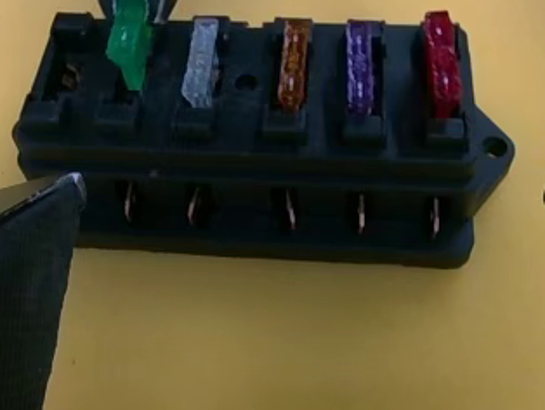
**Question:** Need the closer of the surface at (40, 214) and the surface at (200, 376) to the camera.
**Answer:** the surface at (40, 214)

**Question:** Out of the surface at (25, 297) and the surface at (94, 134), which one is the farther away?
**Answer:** the surface at (94, 134)

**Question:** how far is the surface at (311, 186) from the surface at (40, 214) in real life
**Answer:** about 5.9 cm

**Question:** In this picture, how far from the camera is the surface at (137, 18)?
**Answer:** about 11.9 cm

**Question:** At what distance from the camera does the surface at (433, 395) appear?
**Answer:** about 13.1 cm

